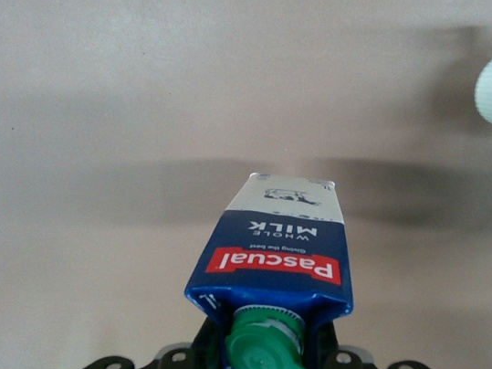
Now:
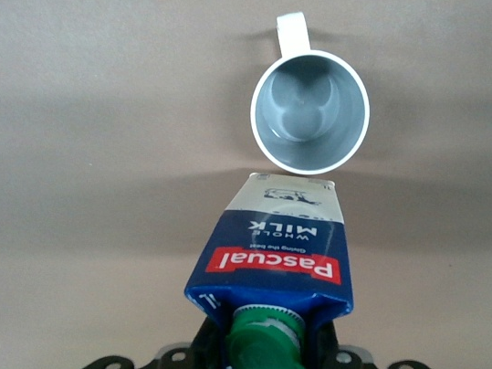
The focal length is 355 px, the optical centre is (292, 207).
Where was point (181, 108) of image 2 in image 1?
[365, 106]
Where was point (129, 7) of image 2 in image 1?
[338, 29]
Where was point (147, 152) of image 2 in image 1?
[332, 141]
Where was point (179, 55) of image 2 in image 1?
[371, 64]
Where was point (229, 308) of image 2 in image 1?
on the gripper
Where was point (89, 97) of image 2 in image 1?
[295, 97]
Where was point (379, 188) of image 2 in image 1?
out of view
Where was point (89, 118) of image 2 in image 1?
[292, 113]
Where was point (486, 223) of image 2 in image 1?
out of view
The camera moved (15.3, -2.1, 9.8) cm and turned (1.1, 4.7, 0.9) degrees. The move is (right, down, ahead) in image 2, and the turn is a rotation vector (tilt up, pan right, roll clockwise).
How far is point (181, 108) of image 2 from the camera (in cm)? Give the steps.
Match in image 1: (365, 106)
Lens distortion: small
Corrected for the turn = (365, 106) rotated by (-1.1, -4.7, -0.9) degrees = (333, 114)
Parallax in x = 333 - 181 = 152 px
Pixels from centre = 333 - 292 = 41 px
Depth = (focal length · move right - pixels from centre · move ahead) / parallax = (355 · 15.3 - 41 · 9.8) / 152 = (5431.5 - 401.8) / 152 = 5029.7 / 152 = 33.1 cm
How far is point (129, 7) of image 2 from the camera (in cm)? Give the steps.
Match in image 1: (338, 29)
Lens distortion: small
Corrected for the turn = (338, 29) rotated by (-1.1, -4.7, -0.9) degrees = (306, 38)
Parallax in x = 306 - 129 = 177 px
Pixels from centre = 306 - 292 = 14 px
Depth = (focal length · move right - pixels from centre · move ahead) / parallax = (355 · 15.3 - 14 · 9.8) / 177 = (5431.5 - 137.2) / 177 = 5294.3 / 177 = 29.9 cm
